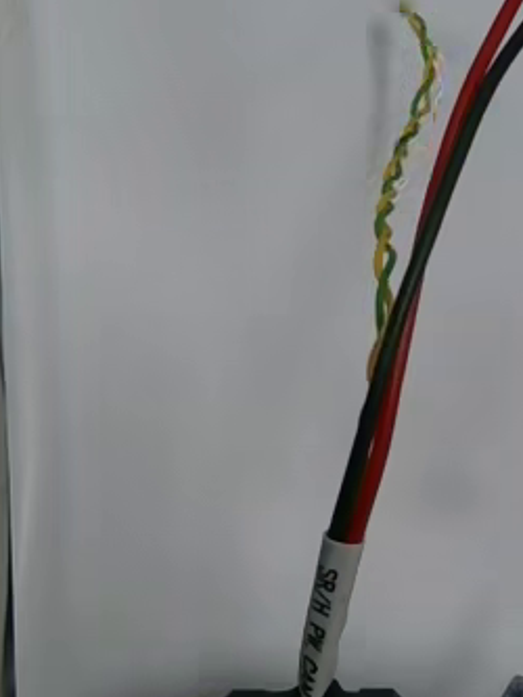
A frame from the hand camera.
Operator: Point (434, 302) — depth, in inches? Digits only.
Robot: 6.9
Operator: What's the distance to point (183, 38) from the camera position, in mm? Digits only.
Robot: 166
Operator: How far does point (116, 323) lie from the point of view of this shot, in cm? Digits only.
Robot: 18.3
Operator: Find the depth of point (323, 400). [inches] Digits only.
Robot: 7.2
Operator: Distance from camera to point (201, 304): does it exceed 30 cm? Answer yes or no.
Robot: No.
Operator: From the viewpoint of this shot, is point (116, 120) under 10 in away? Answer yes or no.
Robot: Yes.
